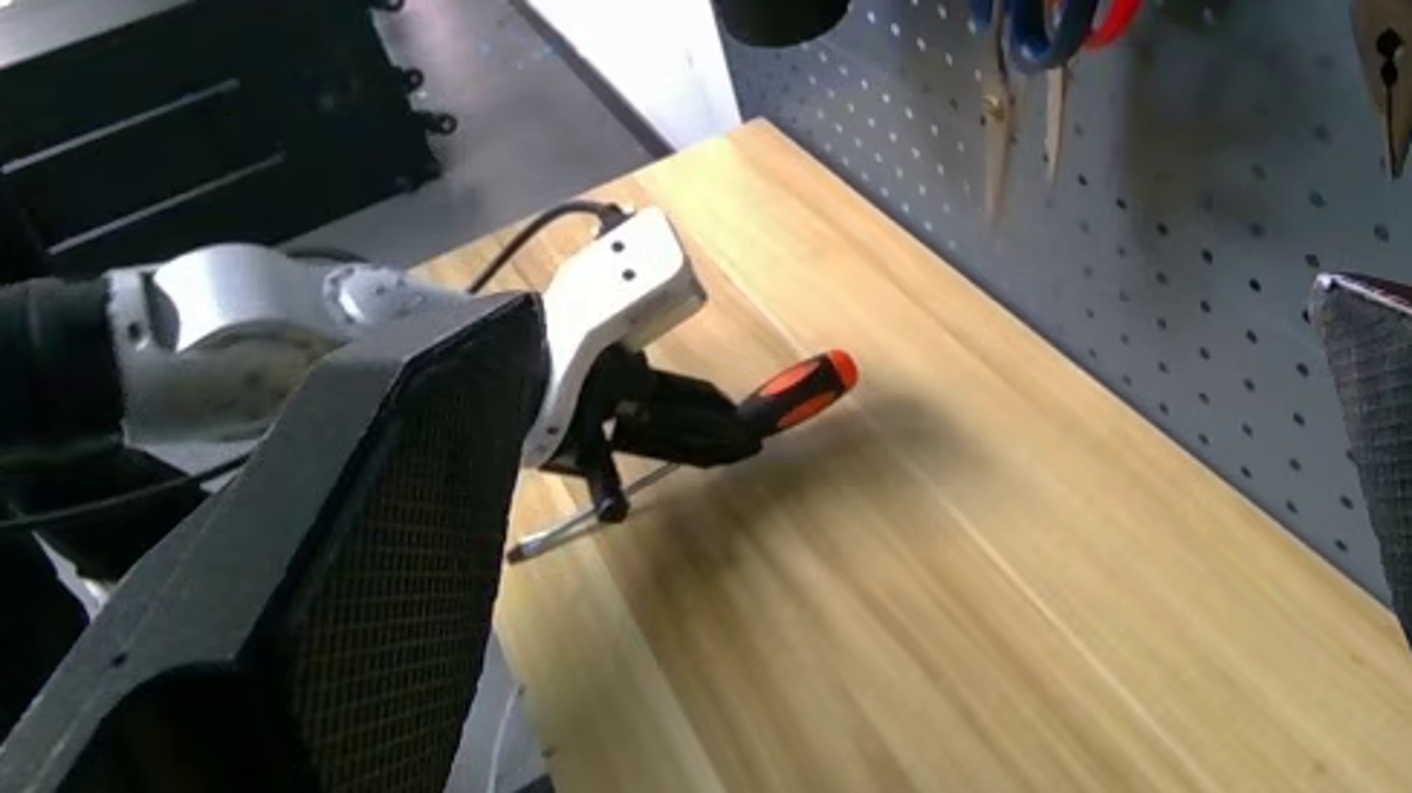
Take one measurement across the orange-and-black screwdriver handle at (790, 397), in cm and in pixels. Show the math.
True size ≈ 5.8 cm
Edge pixels: (744, 421), (855, 365)
Size in pixels = √((855 − 744)² + (421 − 365)²) = 124 px
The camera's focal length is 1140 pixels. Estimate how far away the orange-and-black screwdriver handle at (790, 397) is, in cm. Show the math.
Distance = focal length × true size / size in pixels = 1140 × 5.8 / 124 = 53.3 cm
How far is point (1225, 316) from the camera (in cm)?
41.9
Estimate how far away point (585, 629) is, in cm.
49.1
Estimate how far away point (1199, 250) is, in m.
0.411
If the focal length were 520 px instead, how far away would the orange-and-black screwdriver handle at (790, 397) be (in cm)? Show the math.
Distance = focal length × true size / size in pixels = 520 × 5.8 / 124 = 24.3 cm
